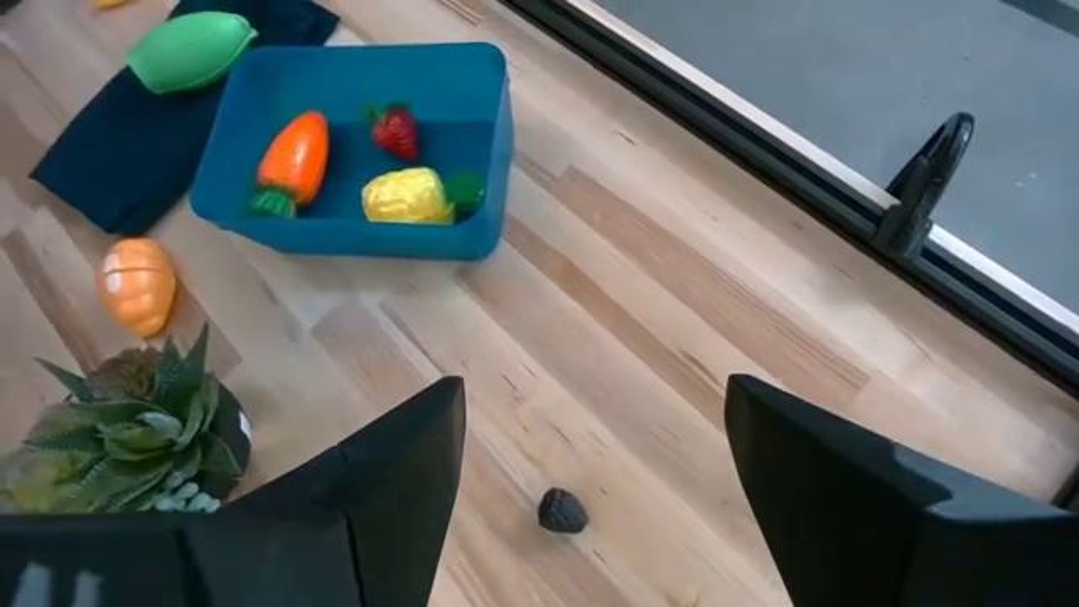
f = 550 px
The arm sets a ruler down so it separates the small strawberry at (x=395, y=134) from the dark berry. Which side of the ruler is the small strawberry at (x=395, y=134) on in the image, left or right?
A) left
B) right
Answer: A) left
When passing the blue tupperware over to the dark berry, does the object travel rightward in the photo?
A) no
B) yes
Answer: B) yes
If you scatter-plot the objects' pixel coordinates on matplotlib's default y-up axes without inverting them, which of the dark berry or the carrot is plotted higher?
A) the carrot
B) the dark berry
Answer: B) the dark berry
